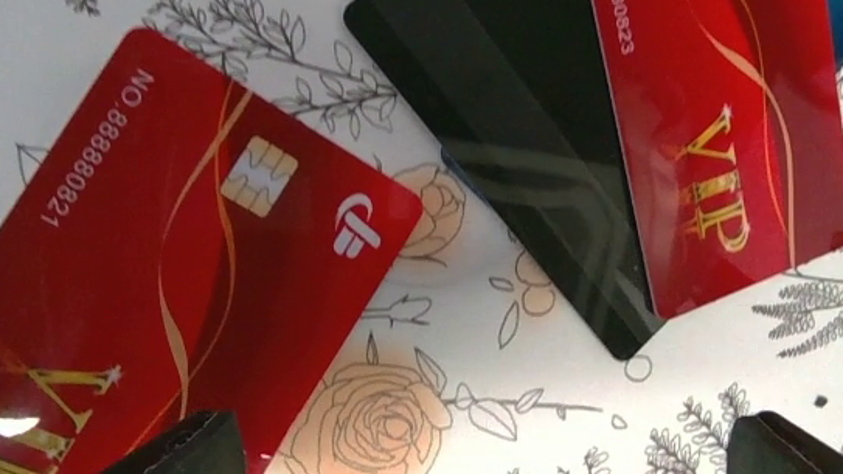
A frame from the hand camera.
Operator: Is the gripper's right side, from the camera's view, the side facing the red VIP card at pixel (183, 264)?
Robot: no
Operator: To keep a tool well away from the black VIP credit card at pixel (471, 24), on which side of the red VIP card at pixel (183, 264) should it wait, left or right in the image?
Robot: left
